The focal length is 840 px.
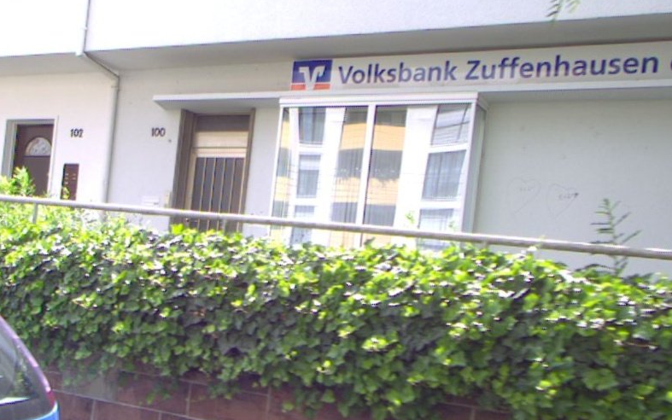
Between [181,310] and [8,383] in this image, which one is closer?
[8,383]

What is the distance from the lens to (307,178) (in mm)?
11541

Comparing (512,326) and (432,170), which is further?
(432,170)

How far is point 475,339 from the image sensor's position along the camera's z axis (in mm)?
4027

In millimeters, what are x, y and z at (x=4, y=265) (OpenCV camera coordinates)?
(-2148, 326, 5252)

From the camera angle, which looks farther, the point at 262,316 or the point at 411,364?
the point at 262,316

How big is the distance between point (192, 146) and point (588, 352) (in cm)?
925

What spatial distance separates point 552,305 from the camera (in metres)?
4.04

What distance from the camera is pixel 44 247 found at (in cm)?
511

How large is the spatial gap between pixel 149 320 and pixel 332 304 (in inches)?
43.5

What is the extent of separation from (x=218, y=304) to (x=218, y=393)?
0.48 metres

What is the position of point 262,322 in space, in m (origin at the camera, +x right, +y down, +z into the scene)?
(-0.39, 0.57, 4.49)

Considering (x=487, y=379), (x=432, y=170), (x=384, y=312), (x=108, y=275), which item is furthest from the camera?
(x=432, y=170)

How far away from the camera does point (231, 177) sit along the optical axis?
45.1ft

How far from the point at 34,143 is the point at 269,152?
494cm

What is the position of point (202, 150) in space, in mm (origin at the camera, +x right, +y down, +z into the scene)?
(-1961, -837, 12414)

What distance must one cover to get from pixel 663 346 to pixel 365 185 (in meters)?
7.03

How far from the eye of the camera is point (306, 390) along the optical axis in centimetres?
435

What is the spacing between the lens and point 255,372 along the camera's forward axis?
14.3 feet

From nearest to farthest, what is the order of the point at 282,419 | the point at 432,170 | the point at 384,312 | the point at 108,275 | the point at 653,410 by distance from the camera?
1. the point at 653,410
2. the point at 384,312
3. the point at 282,419
4. the point at 108,275
5. the point at 432,170

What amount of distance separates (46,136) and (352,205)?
560cm

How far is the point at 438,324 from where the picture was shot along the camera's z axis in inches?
164

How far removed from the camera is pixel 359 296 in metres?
4.33
